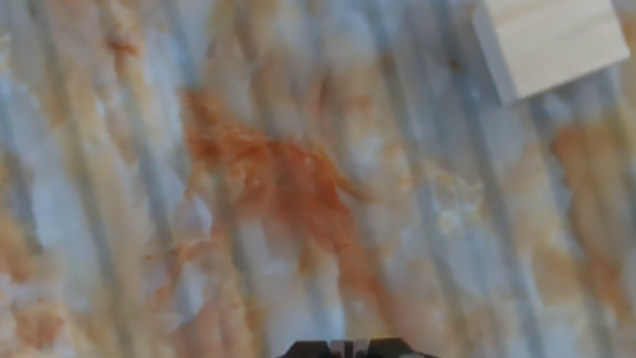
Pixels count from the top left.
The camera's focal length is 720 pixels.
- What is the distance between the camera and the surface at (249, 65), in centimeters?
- ~44.9 cm
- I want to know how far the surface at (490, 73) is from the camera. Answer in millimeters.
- ~434 mm
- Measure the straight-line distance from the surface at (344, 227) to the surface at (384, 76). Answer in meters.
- ~0.096 m
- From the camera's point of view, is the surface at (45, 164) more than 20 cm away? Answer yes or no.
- Yes
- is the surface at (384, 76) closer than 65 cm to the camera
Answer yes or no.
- Yes
